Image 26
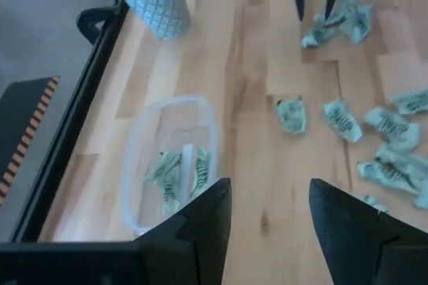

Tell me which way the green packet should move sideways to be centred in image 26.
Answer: Left.
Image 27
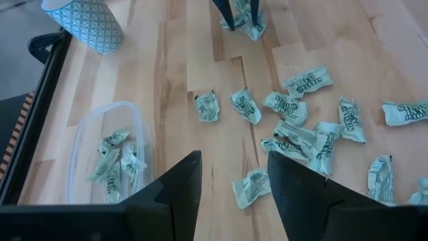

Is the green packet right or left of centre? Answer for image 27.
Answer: Right.
